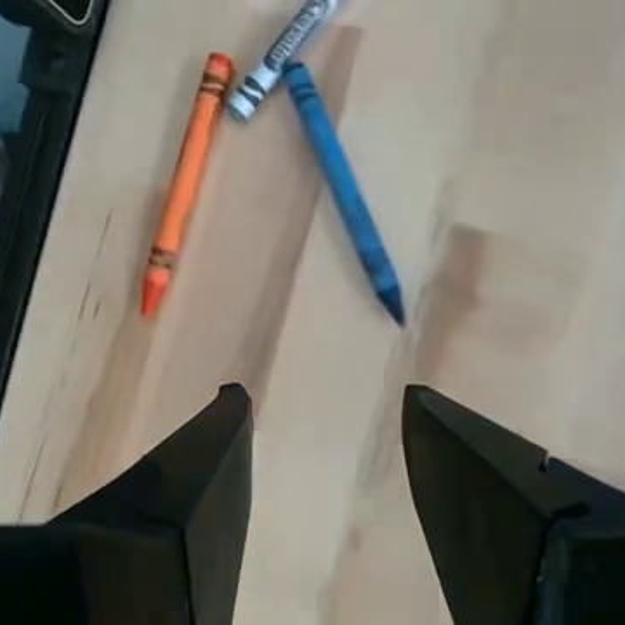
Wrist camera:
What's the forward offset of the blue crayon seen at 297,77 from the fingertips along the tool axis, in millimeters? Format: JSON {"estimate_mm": 104}
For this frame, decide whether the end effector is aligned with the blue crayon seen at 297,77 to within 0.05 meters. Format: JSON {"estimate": false}
